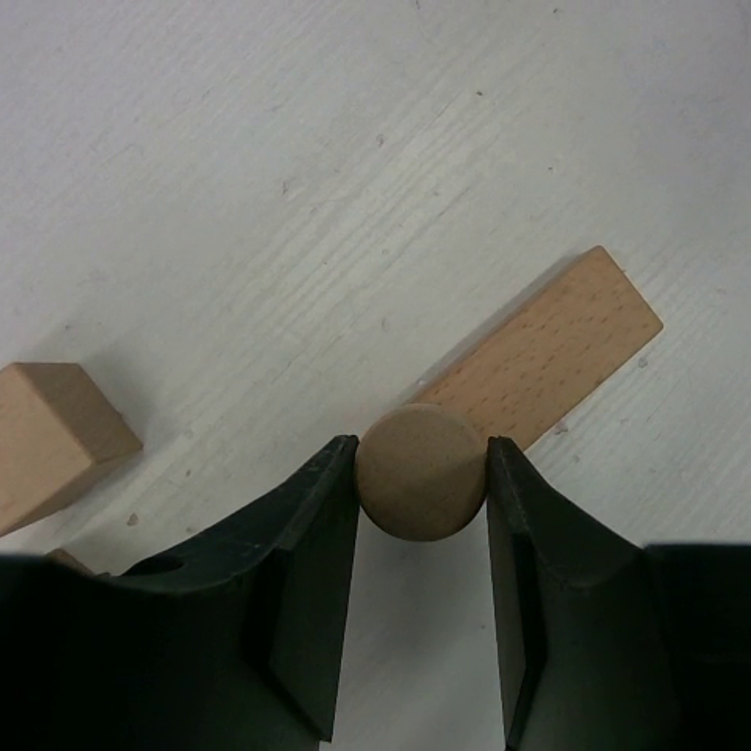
[request] Is less or more of the light cube at 27,446 found on the photo's left half than on its right half?
[reply] more
[request] If the light cube at 27,446 slid sideways at a constant speed, which way, left or right, would get it out of the photo sooner?
[reply] left
